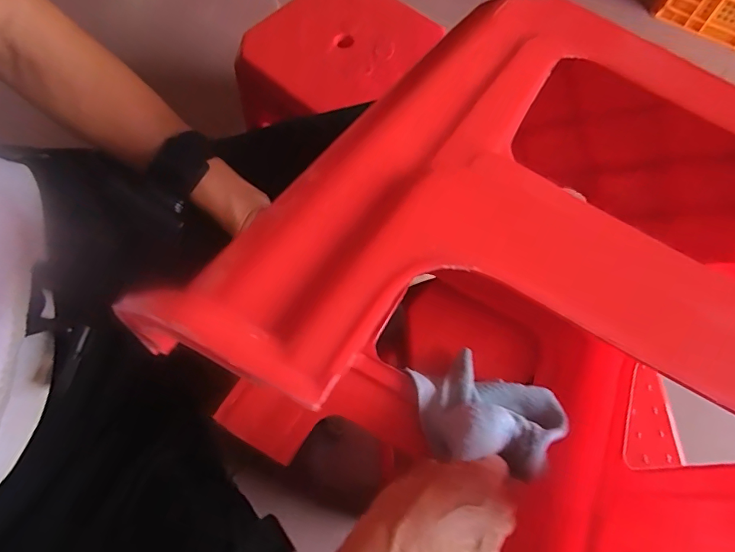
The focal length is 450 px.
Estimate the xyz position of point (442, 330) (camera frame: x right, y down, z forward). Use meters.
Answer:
(0.075, 0.055, 0.446)

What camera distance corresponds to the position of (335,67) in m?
0.635

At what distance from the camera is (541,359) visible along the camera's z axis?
0.414 metres

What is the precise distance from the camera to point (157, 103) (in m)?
0.347

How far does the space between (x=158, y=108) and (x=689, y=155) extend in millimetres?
379

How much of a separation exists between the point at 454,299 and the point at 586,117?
0.679 ft

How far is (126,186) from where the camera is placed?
0.353 meters

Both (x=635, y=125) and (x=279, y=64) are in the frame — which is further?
(x=279, y=64)

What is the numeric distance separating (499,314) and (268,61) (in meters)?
0.464

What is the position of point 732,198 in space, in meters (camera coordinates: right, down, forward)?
(0.238, -0.051, 0.291)

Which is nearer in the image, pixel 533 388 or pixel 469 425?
pixel 469 425

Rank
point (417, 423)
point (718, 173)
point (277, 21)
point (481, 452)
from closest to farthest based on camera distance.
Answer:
point (718, 173) < point (481, 452) < point (417, 423) < point (277, 21)

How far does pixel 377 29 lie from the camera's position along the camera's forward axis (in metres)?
0.618

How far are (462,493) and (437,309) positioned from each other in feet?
0.628

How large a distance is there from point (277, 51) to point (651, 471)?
0.632m

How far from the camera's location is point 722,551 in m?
0.252

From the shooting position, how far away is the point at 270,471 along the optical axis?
65.9 centimetres

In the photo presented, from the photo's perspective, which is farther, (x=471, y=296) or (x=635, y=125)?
(x=471, y=296)

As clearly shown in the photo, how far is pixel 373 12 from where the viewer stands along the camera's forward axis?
2.029 feet

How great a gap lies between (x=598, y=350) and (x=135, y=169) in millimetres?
415

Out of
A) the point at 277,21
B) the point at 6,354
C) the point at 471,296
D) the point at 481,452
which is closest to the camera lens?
the point at 6,354

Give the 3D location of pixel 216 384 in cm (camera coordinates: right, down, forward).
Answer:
(-15.1, 10.8, 44.7)

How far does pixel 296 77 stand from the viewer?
623 millimetres
